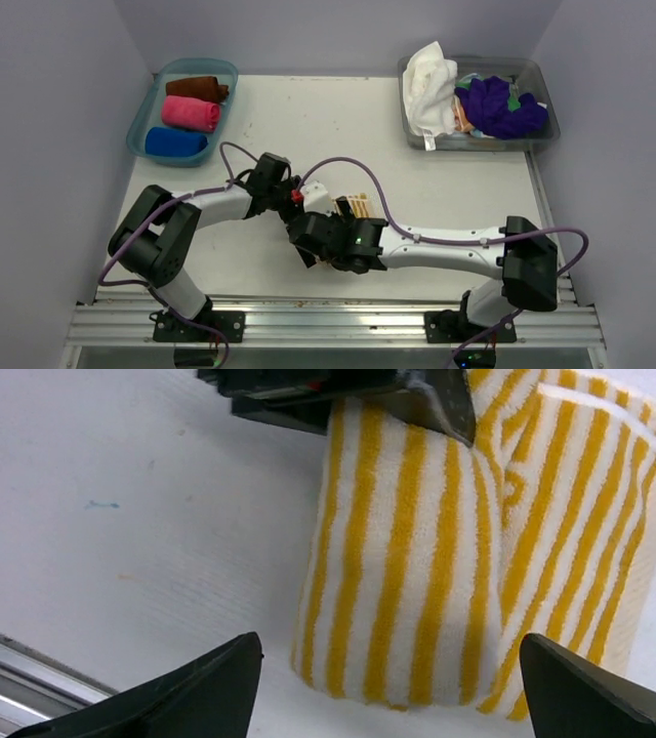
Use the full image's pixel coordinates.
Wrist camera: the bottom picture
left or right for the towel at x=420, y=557 right
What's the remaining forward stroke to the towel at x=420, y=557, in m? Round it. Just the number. 0.03
